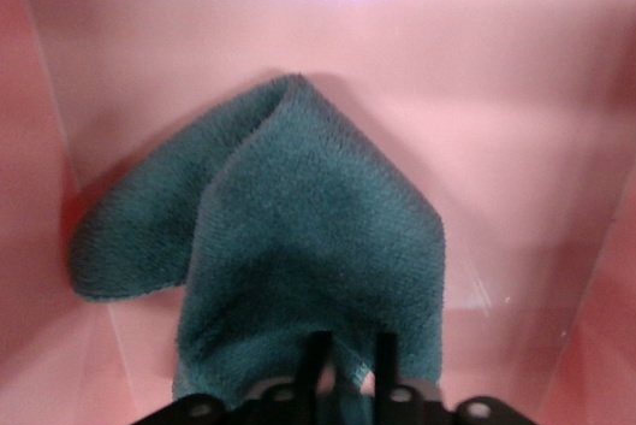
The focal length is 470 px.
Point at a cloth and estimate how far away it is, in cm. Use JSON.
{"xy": [302, 226], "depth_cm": 14.9}
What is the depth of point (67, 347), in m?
0.18
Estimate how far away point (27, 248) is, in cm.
15.7
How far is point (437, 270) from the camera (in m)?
0.15
